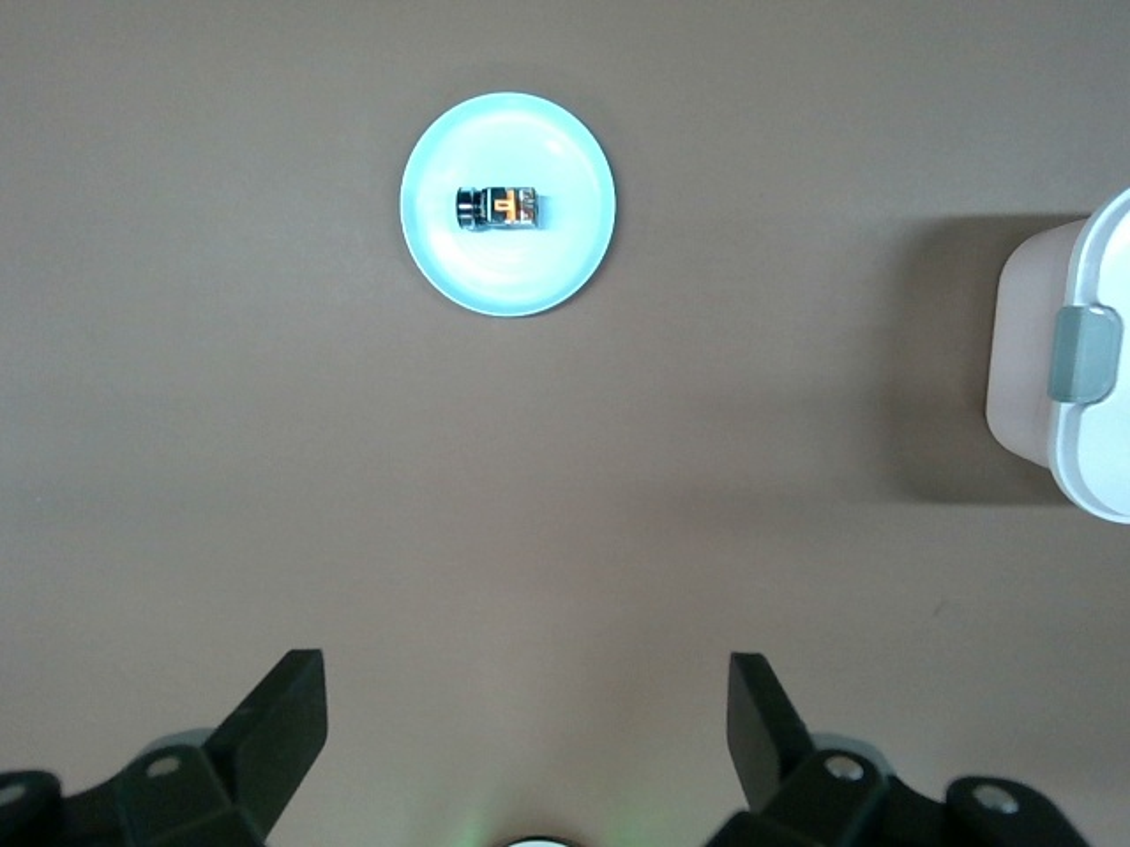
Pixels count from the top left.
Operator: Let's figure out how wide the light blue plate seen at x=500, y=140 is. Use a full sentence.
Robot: The light blue plate seen at x=500, y=140 measures 18.5 cm across.
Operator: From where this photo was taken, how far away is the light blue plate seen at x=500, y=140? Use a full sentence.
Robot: In this image, the depth of the light blue plate seen at x=500, y=140 is roughly 58.7 cm.
